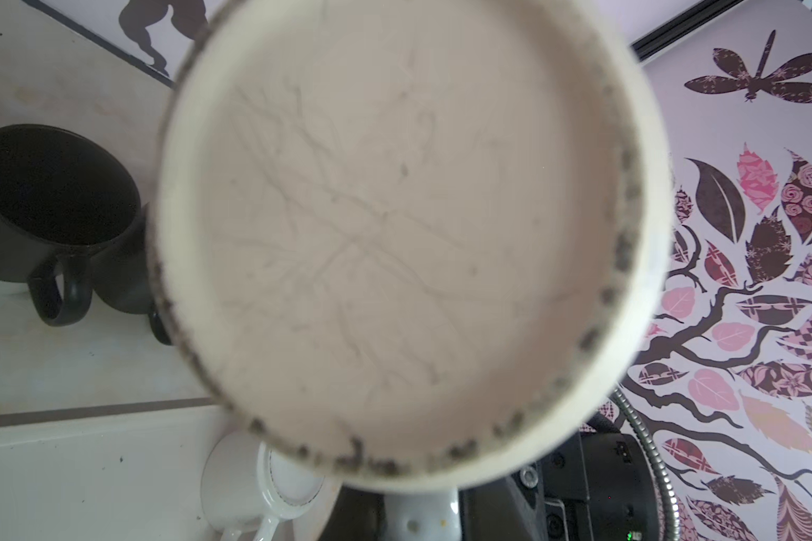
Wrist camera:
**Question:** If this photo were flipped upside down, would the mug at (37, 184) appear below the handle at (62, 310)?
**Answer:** yes

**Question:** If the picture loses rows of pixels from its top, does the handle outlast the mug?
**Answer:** yes

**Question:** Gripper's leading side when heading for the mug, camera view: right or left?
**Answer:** left

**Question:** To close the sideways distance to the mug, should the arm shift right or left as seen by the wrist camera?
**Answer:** left

